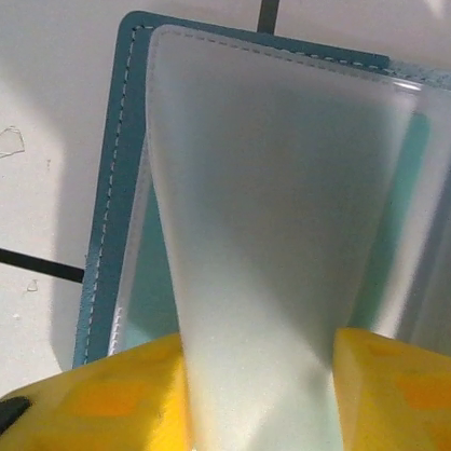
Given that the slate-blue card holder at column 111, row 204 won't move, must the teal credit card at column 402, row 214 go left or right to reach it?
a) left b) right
a

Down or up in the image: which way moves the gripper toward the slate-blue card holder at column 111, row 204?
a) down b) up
b

